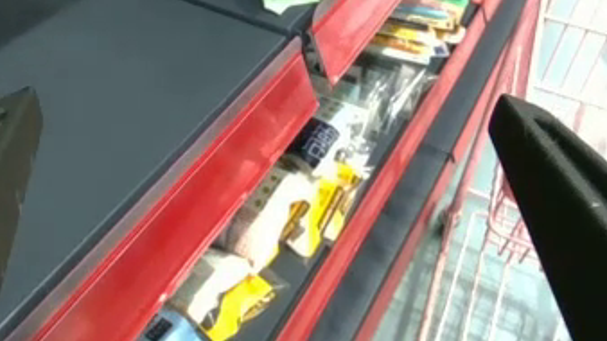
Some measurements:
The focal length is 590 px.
> How much further from the camera does the spot at pixel 374,244 appear to be than the spot at pixel 42,40, in cm?
90.0
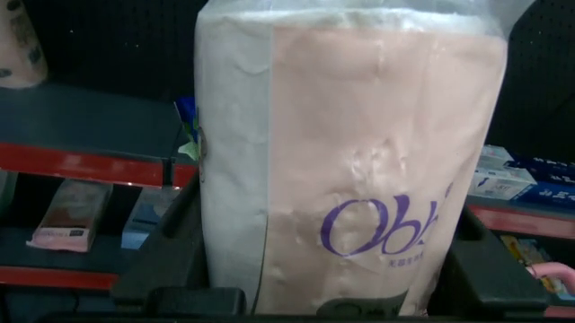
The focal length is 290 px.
> How much further from the camera does the spot at pixel 181,64 appear to be than the spot at pixel 18,44, in cm?
17.9
